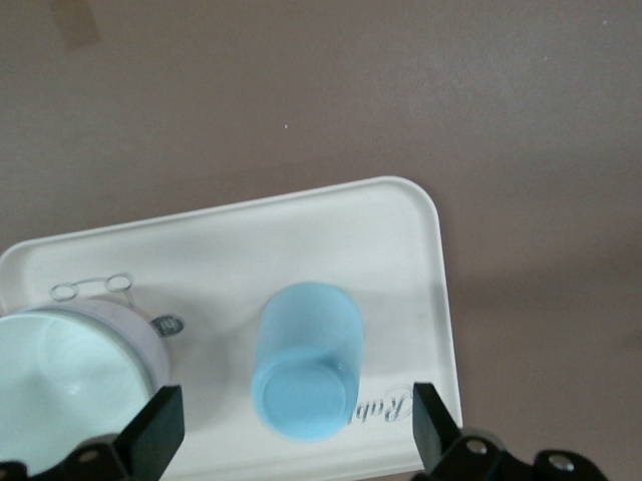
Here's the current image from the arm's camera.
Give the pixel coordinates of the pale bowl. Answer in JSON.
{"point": [70, 376]}
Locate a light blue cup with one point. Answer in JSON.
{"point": [306, 360]}
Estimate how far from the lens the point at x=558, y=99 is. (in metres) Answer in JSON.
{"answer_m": 0.251}
